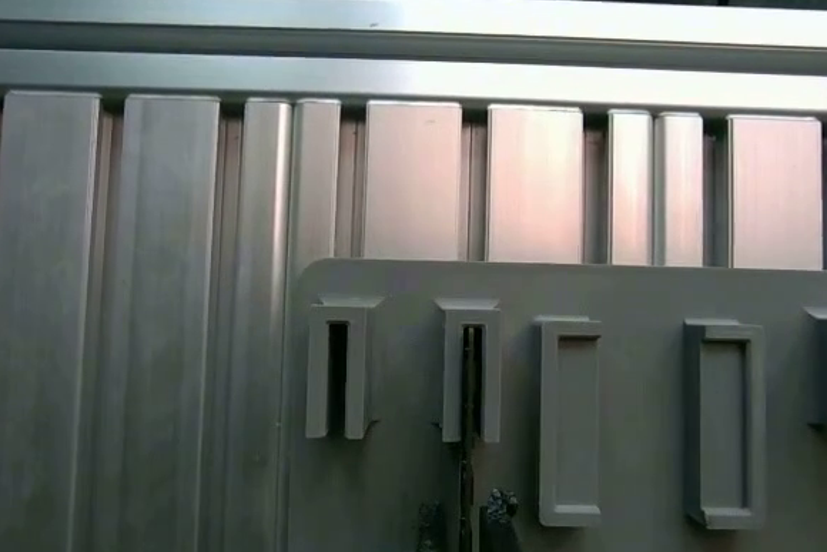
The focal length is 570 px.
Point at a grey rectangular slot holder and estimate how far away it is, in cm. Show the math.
Pixel: (725, 392)
Opposite edges: (724, 320), (724, 529)
Apparent span = 529 - 320 = 209 px
Actual span ≈ 6.0 cm
Distance from the camera = focal length × actual span / apparent span = 570 × 6.0 / 209 = 16.4 cm
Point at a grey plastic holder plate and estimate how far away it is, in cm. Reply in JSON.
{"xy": [649, 417], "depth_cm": 17.2}
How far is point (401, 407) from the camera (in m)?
0.17
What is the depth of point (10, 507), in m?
0.17
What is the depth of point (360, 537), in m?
0.17
